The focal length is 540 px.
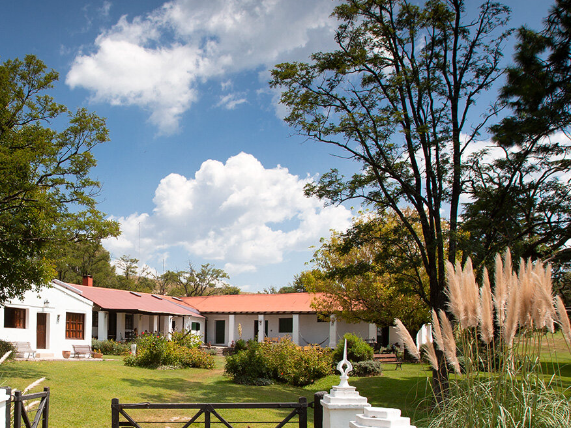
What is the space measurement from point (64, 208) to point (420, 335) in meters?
13.9

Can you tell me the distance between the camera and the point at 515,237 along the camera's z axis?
15472 mm

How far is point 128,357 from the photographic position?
874 inches

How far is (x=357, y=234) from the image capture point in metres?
16.6

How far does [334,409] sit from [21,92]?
1608cm

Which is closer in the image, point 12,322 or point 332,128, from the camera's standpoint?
point 332,128

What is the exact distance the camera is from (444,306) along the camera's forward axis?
14.2 meters

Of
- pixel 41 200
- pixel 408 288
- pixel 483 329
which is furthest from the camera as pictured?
pixel 408 288

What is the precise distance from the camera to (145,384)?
15544 mm

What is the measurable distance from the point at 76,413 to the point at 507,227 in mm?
11571

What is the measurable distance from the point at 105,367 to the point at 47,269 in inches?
173

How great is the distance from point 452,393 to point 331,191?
11061 mm

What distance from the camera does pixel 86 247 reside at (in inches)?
756

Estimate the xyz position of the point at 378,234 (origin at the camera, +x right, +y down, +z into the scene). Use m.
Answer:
(2.91, 0.83, 19.76)

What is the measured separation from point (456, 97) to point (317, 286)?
14.5 m

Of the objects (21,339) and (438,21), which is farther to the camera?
(21,339)

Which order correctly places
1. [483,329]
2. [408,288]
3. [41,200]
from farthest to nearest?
1. [408,288]
2. [41,200]
3. [483,329]

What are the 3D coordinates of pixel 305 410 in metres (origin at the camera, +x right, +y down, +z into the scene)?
(0.19, 2.16, 5.86)

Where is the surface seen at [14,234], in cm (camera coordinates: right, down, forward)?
(-884, 62, 1632)

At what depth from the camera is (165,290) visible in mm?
58613

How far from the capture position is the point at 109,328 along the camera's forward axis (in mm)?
32166

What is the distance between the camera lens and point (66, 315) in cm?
2576

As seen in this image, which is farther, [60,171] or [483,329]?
[60,171]
